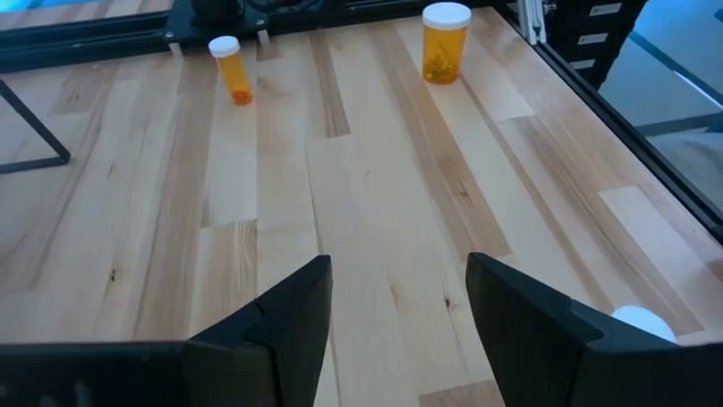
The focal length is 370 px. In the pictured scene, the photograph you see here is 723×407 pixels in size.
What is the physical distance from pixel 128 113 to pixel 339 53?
239 millimetres

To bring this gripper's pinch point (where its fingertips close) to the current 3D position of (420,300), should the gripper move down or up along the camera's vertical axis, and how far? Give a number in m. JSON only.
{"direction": "down", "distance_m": 0.041}

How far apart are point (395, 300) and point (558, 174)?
0.175m

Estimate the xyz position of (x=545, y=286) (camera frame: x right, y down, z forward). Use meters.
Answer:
(0.041, 0.018, 0.082)

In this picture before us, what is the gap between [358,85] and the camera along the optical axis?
1.278 feet

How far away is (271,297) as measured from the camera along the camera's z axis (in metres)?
0.077

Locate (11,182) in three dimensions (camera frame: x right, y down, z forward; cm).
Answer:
(-31.3, -2.2, 32.1)

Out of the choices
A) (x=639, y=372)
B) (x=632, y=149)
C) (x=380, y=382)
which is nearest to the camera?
(x=639, y=372)

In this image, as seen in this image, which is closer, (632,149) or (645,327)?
(645,327)

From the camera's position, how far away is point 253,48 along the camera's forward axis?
44.9 cm

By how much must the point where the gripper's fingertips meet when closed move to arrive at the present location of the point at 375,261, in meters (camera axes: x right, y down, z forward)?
(-0.003, 0.019, 0.145)

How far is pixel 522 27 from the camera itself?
0.444m

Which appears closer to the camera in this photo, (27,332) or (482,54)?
(27,332)

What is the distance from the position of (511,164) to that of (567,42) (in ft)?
1.225

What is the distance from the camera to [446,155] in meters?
0.318

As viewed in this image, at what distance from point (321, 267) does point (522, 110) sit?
1.065 feet

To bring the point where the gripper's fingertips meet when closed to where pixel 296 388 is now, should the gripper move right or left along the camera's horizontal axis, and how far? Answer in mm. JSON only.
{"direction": "left", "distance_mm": 24}

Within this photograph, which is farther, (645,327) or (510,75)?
(510,75)

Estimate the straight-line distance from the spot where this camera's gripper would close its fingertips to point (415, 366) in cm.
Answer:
12.5

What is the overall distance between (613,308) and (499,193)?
0.108 metres

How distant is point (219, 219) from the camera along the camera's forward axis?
28.4 centimetres

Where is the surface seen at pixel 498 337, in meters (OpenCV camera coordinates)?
(0.031, 0.030, 0.085)

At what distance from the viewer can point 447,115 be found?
13.85 inches

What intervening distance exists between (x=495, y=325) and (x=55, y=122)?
466 mm

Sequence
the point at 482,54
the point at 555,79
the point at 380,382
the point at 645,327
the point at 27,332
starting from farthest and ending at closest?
1. the point at 482,54
2. the point at 555,79
3. the point at 27,332
4. the point at 380,382
5. the point at 645,327

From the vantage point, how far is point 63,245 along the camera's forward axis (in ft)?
0.901

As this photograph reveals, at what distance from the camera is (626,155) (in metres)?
0.308
